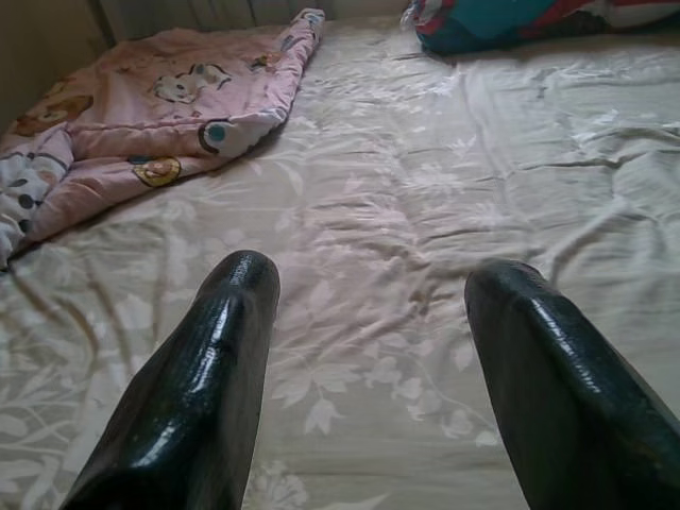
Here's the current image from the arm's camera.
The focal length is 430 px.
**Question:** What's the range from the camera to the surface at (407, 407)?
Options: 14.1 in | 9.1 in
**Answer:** 14.1 in

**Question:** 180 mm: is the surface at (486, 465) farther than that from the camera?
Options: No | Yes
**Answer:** Yes

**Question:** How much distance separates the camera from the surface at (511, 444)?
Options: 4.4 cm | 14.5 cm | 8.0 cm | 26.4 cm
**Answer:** 8.0 cm

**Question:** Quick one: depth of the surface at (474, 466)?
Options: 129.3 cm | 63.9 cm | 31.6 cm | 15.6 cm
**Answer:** 31.6 cm

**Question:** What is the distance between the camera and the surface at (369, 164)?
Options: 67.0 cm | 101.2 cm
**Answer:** 67.0 cm

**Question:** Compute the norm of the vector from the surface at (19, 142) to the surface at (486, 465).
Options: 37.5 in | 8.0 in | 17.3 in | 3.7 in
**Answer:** 37.5 in

